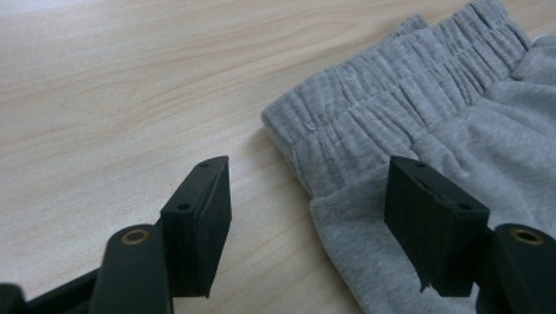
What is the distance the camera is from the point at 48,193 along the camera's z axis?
116mm

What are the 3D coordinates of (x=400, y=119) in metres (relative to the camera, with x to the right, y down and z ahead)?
(0.054, -0.017, 0.133)

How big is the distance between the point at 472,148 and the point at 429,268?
9.7cm

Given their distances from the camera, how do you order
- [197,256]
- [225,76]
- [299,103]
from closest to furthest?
[197,256], [299,103], [225,76]

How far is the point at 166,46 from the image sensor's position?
0.492 ft

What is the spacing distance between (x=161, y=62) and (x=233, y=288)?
4.27 inches

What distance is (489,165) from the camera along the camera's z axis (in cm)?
14.7

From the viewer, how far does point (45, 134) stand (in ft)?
0.401

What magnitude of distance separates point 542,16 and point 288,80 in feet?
0.825

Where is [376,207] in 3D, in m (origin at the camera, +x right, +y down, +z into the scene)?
(0.038, 0.019, 0.116)

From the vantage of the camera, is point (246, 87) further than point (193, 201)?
Yes

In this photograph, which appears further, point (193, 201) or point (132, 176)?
point (132, 176)

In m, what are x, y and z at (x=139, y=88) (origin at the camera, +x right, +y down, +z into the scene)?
(-0.063, -0.031, 0.139)

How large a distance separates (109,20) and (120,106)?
4.7 centimetres

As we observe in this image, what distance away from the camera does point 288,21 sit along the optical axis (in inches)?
6.94

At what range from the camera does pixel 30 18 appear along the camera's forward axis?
0.137 m

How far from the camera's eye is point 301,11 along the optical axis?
0.181 meters

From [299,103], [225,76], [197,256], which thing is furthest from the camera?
[225,76]

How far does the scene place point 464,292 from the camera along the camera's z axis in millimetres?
72

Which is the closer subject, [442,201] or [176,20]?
[442,201]

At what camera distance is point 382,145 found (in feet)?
0.396

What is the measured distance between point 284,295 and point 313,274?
16 millimetres

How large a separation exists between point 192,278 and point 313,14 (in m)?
0.166
